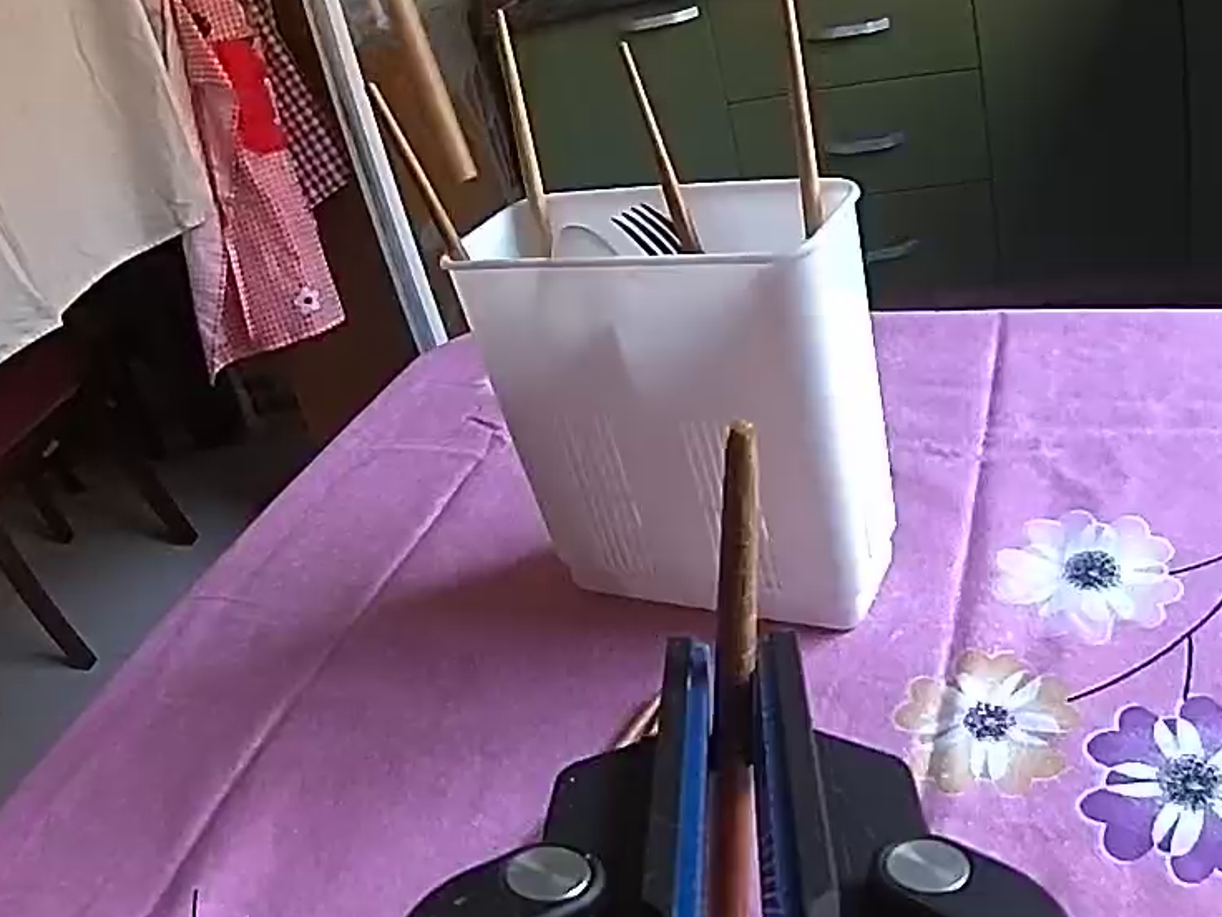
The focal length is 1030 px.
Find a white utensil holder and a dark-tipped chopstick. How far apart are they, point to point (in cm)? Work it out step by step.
White utensil holder: at (625, 362), depth ≈ 34.5 cm
Dark-tipped chopstick: at (681, 213), depth ≈ 35.8 cm
Gap in the image plane ≈ 5.7 cm
Depth gap = 35.8 − 34.5 = 1.3 cm
Distance = √(gap in the image plane² + depth gap²) = √(5.7² + 1.3²) = 5.8 cm
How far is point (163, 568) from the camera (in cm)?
188.1
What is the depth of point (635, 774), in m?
0.100
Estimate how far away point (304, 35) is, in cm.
124.3
